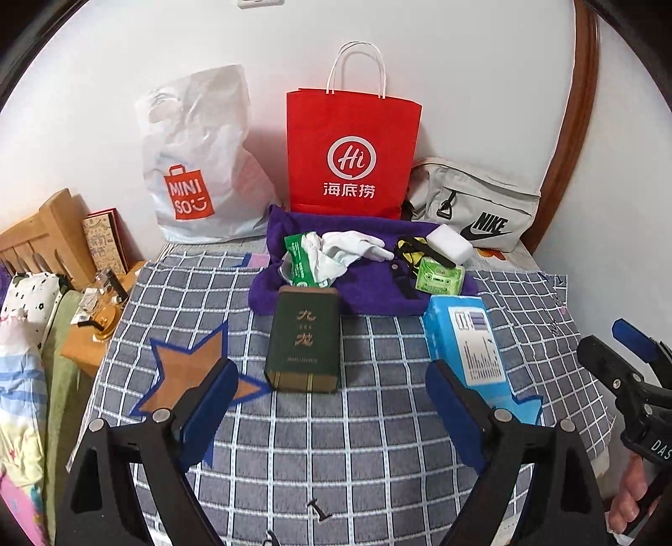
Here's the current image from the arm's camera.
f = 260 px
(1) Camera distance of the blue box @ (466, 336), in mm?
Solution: 294 mm
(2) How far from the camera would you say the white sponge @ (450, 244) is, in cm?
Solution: 42.0 cm
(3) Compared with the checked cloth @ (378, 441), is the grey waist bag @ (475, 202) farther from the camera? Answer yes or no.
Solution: yes
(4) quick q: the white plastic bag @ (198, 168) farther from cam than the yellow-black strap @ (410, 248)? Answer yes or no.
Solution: no
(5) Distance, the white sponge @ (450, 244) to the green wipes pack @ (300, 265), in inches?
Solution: 10.3 in
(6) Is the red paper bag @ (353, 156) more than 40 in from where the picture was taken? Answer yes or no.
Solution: no
